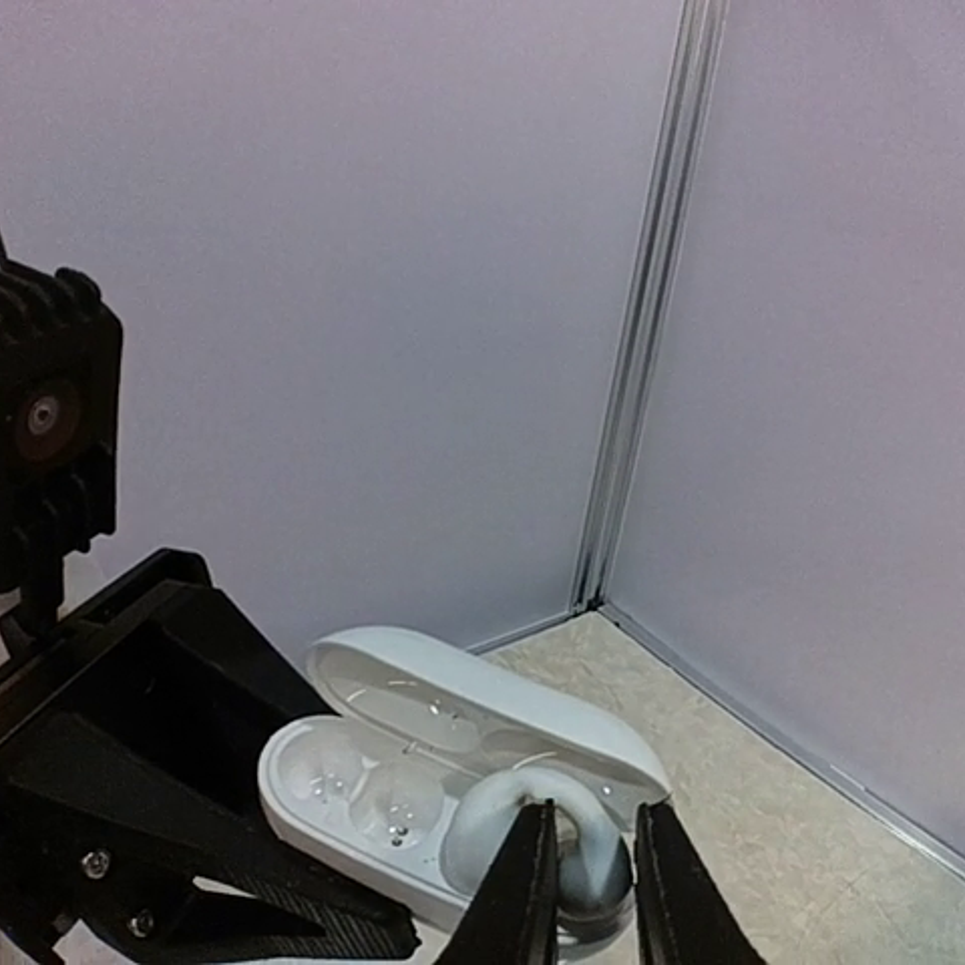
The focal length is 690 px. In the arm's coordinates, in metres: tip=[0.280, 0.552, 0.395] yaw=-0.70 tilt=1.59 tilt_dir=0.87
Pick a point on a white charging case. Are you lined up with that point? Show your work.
White charging case: pixel (419, 702)
Going straight down, the gripper lands at: (594, 833)
Gap right in the picture: about -0.030 m
Gap up in the picture: about 0.018 m
Picture right, in the arm's axes = (cos(yaw), sin(yaw)) = (cos(-0.70), sin(-0.70)) = (0.765, -0.644)
Picture up, in the arm's axes = (-sin(yaw), cos(yaw)) = (0.644, 0.765)
Move = gap right * picture right + gap up * picture up = -0.030 * (0.765, -0.644) + 0.018 * (0.644, 0.765) = (-0.011, 0.033) m
Target = tip + move = (0.280, 0.552) + (-0.011, 0.033) = (0.269, 0.585) m
Distance to move = sqrt((-0.011)^2 + 0.033^2) = 0.035 m
Lined up (within 0.02 m)? 0.035 >= 0.02, so no
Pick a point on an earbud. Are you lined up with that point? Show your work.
Earbud: pixel (598, 865)
Going straight down, the gripper lands at: (594, 833)
Gap right in the picture: about 0.000 m
Gap up in the picture: about -0.005 m
Picture right, in the arm's axes = (cos(yaw), sin(yaw)) = (cos(-0.70), sin(-0.70)) = (0.765, -0.644)
Picture up, in the arm's axes = (-sin(yaw), cos(yaw)) = (0.644, 0.765)
Move = gap right * picture right + gap up * picture up = 0.000 * (0.765, -0.644) + (-0.005) * (0.644, 0.765) = (-0.003, -0.004) m
Target = tip + move = (0.280, 0.552) + (-0.003, -0.004) = (0.277, 0.548) m
Distance to move = sqrt((-0.003)^2 + (-0.004)^2) = 0.005 m
Lined up (within 0.02 m)? 0.005 < 0.02, so yes
